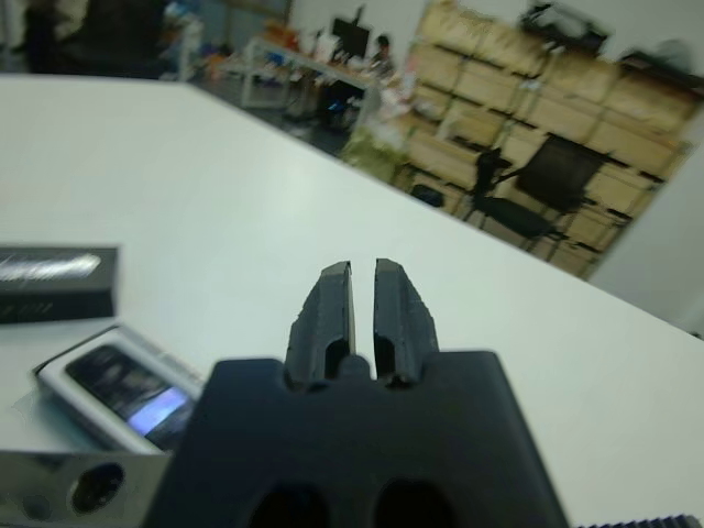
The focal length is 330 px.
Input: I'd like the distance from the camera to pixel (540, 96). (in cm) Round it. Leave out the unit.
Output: 226
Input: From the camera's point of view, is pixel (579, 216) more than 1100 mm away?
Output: yep
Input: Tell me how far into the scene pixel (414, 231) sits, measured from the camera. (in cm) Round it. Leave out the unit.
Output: 51
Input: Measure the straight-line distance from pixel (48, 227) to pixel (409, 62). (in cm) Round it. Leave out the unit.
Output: 315
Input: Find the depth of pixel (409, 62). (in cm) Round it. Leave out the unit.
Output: 276
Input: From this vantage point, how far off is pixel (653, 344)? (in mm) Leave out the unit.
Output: 448
